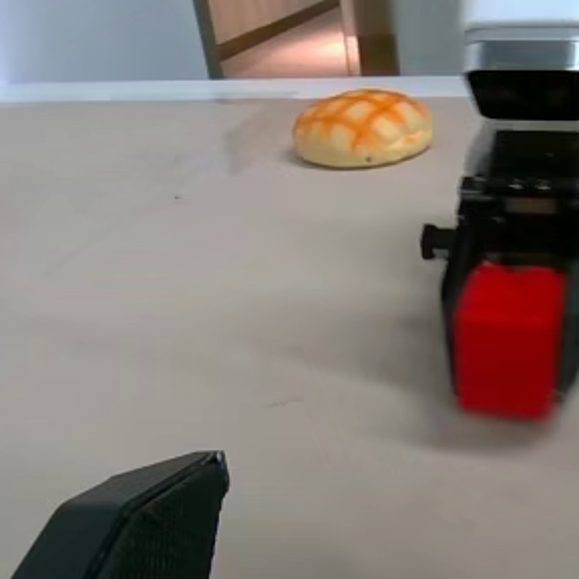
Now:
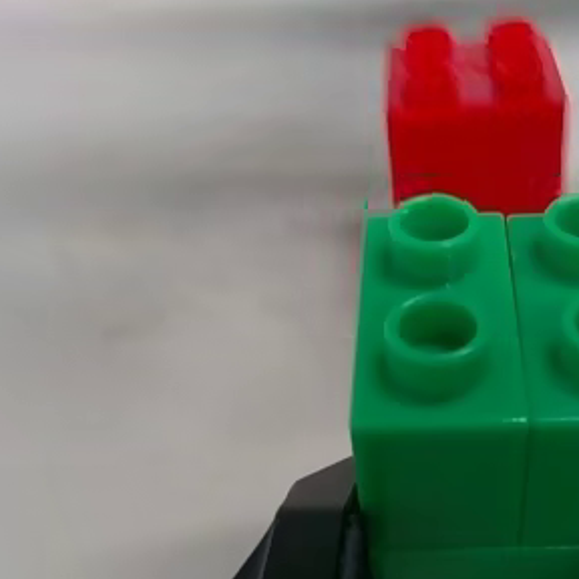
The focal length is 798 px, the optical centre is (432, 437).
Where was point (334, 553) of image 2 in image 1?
on the gripper
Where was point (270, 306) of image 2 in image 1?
[295, 446]
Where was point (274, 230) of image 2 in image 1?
[321, 402]
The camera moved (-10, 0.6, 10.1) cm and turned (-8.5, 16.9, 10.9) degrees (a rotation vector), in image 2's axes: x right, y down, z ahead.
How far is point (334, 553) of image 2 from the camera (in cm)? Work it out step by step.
Match in image 1: it moves with the camera, so can't triangulate
Estimated depth ~ 7.1 cm
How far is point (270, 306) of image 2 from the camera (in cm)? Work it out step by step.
Match in image 1: (295, 446)
Lens distortion: small
Without the rotation = (295, 446) rotated by (8.5, -16.9, -10.9) degrees = (24, 375)
Disparity in x = 24 - 270 = -246 px
Pixels from centre = 24 - 432 = -408 px
Depth = (focal length * move right - pixels from centre * move ahead) / disparity = (798 * (-10) - (-408) * 10.1) / (-246) = (-7980 - (-4120.8)) / (-246) = -3859.2 / (-246) = 15.7 cm
